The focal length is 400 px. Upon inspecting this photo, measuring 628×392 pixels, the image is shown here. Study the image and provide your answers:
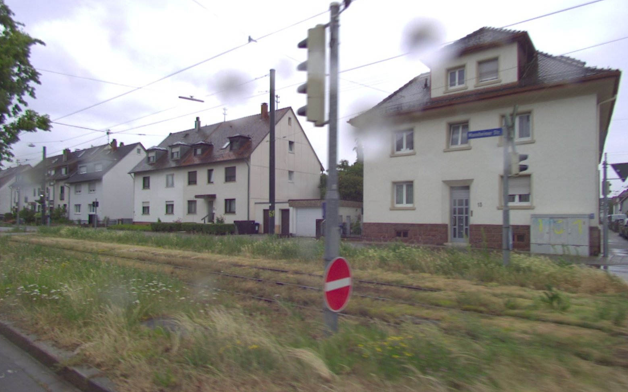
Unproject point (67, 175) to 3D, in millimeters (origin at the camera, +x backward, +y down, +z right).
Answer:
(-58799, -2890, -36538)

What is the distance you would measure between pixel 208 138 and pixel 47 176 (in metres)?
38.9

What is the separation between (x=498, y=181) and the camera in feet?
60.3

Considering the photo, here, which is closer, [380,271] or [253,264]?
[380,271]

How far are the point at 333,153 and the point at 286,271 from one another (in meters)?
7.10

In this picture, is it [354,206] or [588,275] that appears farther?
[354,206]

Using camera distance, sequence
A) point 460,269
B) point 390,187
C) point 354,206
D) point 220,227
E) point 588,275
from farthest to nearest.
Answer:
point 220,227 → point 354,206 → point 390,187 → point 460,269 → point 588,275

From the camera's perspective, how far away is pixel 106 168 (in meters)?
53.1

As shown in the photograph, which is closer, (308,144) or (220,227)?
(220,227)

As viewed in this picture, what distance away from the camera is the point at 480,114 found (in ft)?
62.5

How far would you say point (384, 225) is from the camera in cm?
2188

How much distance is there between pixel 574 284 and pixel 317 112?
7093 mm

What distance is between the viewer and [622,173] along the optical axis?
15.8 metres

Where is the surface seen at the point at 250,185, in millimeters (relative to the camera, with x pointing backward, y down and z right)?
(-33691, -838, -5360)

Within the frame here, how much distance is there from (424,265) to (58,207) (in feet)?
200

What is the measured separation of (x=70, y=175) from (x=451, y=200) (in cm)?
5782

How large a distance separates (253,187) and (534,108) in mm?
22208

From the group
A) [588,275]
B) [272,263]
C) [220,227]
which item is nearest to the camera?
[588,275]

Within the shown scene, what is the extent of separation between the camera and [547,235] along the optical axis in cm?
1654

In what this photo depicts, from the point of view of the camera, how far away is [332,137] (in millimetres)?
4473

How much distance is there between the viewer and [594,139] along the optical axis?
1618 cm

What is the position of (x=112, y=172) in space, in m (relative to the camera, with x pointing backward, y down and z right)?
(-52.49, -2.99, -26.62)

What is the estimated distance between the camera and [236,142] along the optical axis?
3700 centimetres
